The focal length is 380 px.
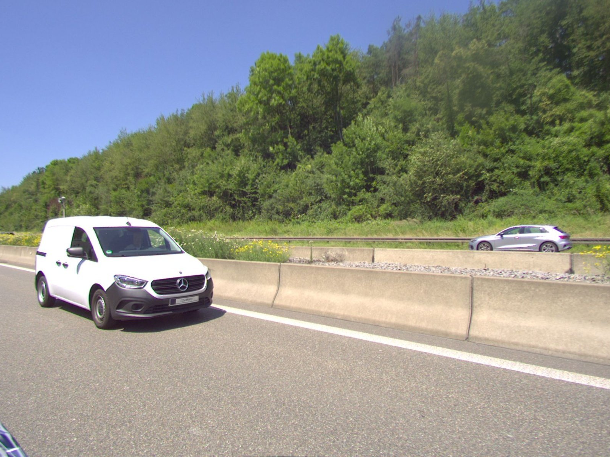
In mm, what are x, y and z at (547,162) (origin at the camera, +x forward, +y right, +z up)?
(28669, 17573, 4677)

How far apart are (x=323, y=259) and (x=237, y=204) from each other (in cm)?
4015

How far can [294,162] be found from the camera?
167 ft

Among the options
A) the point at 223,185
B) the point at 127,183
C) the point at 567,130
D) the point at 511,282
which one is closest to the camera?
the point at 511,282

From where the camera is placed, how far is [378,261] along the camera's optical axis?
8.37 metres

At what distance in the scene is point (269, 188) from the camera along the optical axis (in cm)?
4601

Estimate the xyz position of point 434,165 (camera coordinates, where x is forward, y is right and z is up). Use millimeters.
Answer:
(30664, 10173, 4836)

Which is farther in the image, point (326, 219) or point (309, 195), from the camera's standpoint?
point (309, 195)

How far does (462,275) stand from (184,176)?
56724mm

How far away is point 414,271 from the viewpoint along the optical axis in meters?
6.95

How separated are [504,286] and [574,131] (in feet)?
106

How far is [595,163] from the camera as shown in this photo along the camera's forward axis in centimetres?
2738

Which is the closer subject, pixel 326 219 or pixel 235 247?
pixel 235 247

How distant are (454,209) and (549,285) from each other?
28781mm

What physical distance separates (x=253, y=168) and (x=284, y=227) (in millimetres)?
9783

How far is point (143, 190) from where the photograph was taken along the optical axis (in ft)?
212

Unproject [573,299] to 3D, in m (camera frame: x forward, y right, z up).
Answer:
(4.59, 3.10, -0.79)

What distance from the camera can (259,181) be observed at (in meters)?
47.1

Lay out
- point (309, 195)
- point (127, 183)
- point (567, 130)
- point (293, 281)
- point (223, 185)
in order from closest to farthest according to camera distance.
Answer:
point (293, 281)
point (567, 130)
point (309, 195)
point (223, 185)
point (127, 183)

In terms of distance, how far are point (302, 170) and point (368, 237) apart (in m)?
16.8

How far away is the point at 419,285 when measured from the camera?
5625mm

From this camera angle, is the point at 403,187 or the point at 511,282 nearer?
the point at 511,282

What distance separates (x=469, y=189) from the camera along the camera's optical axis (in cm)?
3212
